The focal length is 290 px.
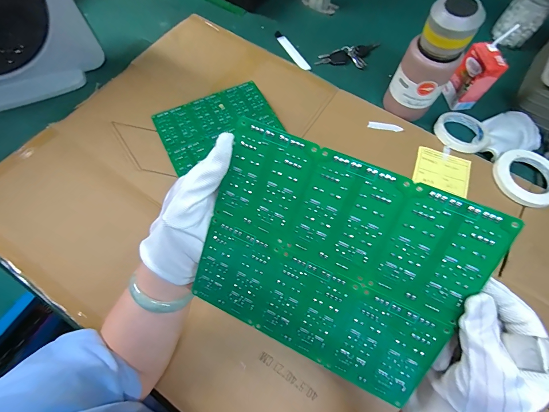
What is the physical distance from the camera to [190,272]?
286 millimetres

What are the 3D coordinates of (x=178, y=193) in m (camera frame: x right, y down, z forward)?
(-0.081, -0.011, 0.244)

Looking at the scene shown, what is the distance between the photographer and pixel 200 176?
0.237 m

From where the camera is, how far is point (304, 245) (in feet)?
0.772

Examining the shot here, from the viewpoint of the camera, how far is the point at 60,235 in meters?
0.566

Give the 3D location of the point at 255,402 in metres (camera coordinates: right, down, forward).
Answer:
(-0.025, 0.260, 0.380)

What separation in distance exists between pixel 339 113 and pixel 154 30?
0.468 metres

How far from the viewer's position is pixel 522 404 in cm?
18.5

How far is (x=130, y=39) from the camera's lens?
63.8 cm

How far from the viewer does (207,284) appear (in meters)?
0.275

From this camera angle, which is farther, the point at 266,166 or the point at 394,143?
the point at 394,143

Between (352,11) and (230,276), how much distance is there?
2.420 ft

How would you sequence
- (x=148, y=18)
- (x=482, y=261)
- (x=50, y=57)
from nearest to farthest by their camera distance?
(x=482, y=261), (x=50, y=57), (x=148, y=18)

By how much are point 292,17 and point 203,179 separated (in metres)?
0.647

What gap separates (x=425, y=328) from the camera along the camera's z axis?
0.711 feet

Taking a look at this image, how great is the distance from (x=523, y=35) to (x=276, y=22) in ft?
1.813

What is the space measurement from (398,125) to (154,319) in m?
0.526

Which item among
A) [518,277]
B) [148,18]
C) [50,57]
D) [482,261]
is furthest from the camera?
[148,18]

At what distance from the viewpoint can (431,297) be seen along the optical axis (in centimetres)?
21.0

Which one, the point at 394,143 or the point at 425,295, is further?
the point at 394,143

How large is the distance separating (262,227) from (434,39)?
422mm

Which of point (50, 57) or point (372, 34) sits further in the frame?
point (372, 34)

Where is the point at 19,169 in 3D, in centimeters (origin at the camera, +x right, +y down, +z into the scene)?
(-44.1, -6.3, 49.6)
